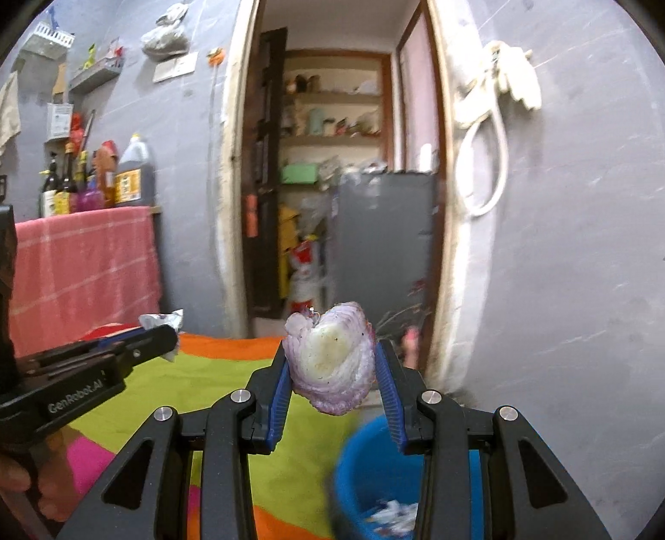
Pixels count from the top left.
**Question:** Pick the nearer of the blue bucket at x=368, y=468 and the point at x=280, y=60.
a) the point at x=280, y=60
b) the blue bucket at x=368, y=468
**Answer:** b

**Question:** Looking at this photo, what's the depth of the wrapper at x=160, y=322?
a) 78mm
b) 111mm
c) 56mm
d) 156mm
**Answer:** d

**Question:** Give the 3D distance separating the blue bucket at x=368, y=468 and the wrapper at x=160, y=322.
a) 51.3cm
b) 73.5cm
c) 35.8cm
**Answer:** c

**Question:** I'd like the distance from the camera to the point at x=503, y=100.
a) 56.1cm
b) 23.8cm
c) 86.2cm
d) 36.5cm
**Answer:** a

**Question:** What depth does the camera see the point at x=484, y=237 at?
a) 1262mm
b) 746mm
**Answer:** b

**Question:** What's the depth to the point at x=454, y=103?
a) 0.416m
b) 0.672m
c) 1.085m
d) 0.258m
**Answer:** b

